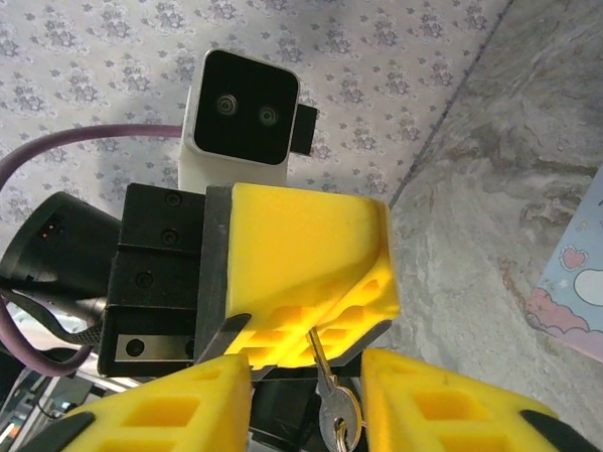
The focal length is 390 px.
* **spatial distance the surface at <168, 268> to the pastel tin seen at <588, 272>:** 23.4cm.
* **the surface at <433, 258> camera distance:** 51.2cm.
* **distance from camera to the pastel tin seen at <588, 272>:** 22.9cm.
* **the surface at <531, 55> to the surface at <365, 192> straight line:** 33.4cm.
